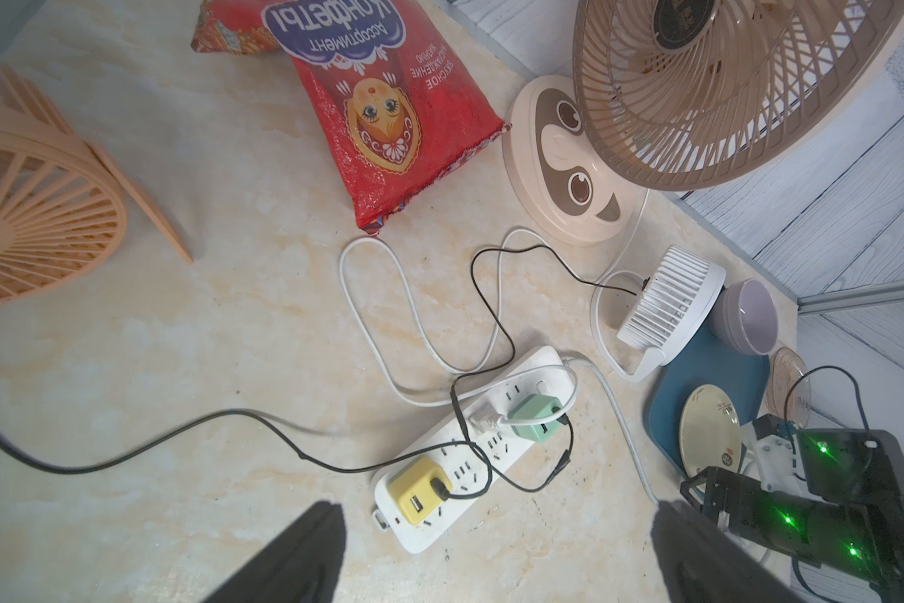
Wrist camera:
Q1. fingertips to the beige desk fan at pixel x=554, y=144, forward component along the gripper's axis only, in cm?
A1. 41.1

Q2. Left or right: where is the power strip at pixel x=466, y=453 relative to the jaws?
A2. left

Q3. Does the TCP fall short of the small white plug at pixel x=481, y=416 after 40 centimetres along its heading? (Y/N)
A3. N

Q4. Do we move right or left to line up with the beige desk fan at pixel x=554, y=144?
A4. right

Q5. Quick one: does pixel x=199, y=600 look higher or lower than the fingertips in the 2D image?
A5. lower

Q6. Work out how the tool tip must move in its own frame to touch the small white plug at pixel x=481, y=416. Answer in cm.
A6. left: 0.1, down: 15.6, forward: 19.2

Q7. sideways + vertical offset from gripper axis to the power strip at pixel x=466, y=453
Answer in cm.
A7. left: 1.6, down: 17.6

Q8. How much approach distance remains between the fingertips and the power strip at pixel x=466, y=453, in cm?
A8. 16.9

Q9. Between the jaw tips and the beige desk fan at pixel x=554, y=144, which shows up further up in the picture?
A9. the beige desk fan at pixel x=554, y=144

